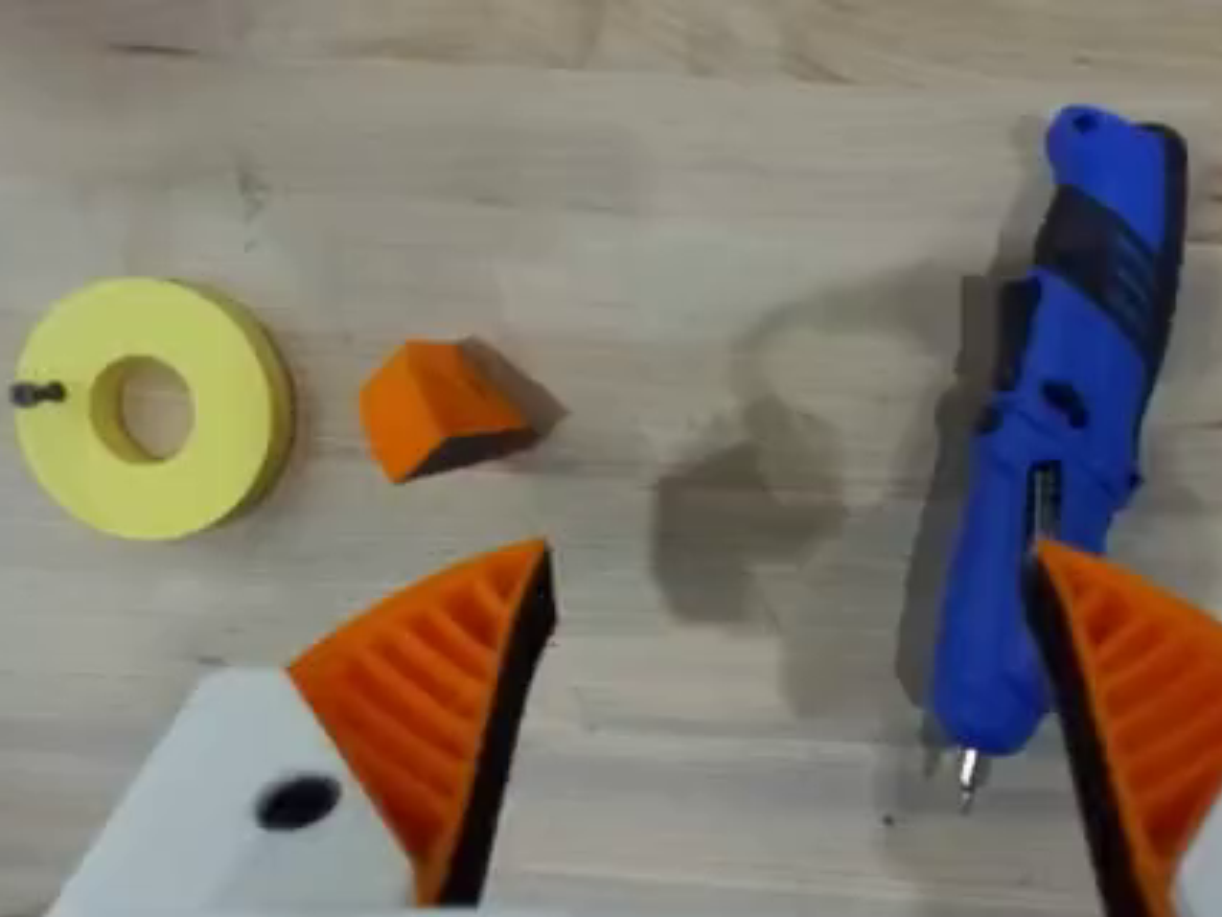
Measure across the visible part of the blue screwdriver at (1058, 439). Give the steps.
Real size ~ 20.0 cm
Opposite edges: (990, 755), (1128, 120)
Apparent size = sqrt((1128 - 990)**2 + (755 - 120)**2) = 650 px
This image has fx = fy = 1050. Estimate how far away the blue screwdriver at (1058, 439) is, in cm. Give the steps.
Distance = focal length * real size / apparent size = 1050 * 20.0 / 650 = 32.3 cm
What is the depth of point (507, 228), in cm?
35.8
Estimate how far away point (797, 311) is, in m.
0.359
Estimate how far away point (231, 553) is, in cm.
37.6
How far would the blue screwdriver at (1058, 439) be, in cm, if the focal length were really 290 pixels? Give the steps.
Distance = focal length * real size / apparent size = 290 * 20.0 / 650 = 8.9 cm
